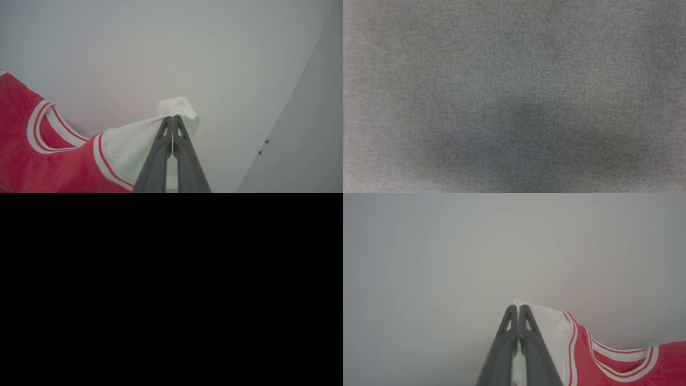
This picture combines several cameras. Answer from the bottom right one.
camera to the pale blank wall at <475, 235> distance pls
In inches, please. Digits only.
10.3
If I'm looking through this camera, how far away is pixel <397, 286>, in inches? Digits only.
10.7
Could you work out the distance between pixel <530, 259> and the pale blank wall at <475, 235>, in inches? Digits only.
3.9
Compute the depth of pixel <381, 204> in camera coordinates. In inches, please. Digits only.
8.8
How far is pixel <381, 204> to pixel <557, 273>, in inches? Digits only.
11.6
What's the depth of pixel <557, 273> in this frame, in inches? Digits only.
11.5
In the actual world, pixel <366, 242> is how far from pixel <429, 298>, in inches? Digits only.
4.9
